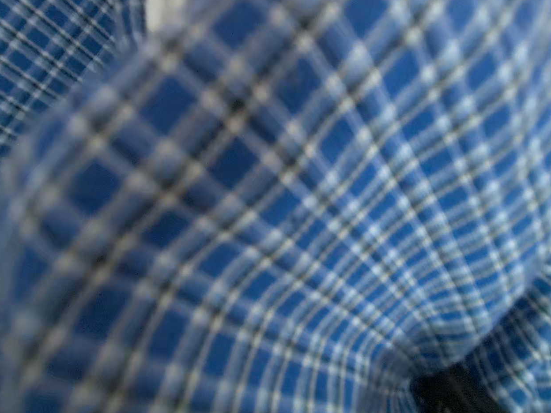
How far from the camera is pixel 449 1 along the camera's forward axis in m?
0.041

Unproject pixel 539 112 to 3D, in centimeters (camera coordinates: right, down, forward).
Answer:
(4.7, -1.6, 4.9)

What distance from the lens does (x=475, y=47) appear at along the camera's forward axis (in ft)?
0.141

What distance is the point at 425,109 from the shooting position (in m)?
0.046

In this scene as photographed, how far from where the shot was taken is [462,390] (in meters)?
0.071

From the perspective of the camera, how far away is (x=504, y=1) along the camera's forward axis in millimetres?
42

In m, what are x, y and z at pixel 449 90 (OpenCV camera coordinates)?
(0.028, -0.017, 0.045)

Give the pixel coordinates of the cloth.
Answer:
(297, 152)

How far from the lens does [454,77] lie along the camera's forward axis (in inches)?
1.73

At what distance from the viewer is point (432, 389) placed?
0.075 m

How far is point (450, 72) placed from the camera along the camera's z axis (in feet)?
0.143
